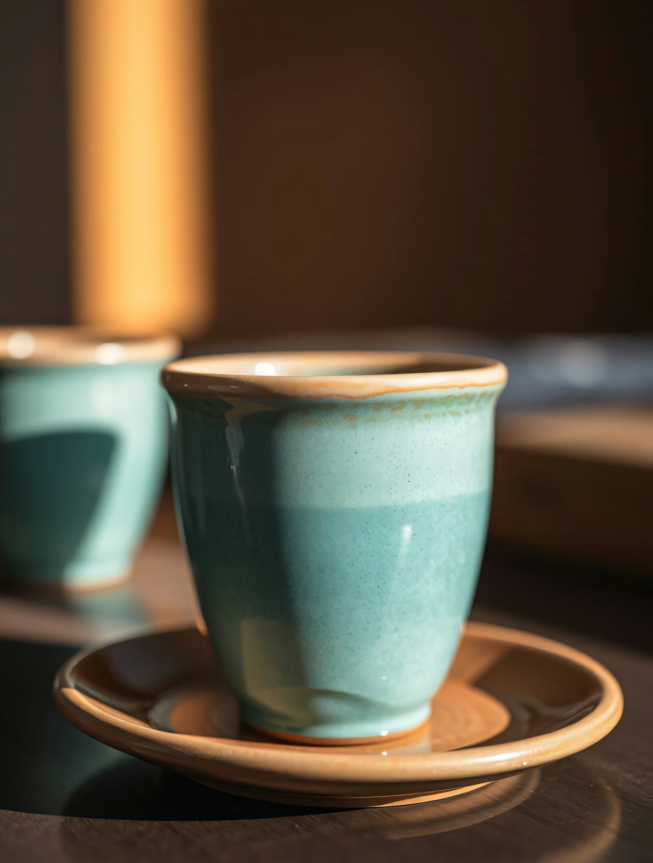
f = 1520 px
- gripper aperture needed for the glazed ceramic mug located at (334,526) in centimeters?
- roughly 9.4 centimetres
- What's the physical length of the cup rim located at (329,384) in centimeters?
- roughly 8.3 centimetres
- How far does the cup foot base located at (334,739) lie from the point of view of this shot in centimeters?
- roughly 37.8 centimetres
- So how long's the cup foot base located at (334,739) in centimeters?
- roughly 4.4 centimetres
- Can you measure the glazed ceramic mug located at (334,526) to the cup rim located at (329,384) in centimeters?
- roughly 3.5 centimetres
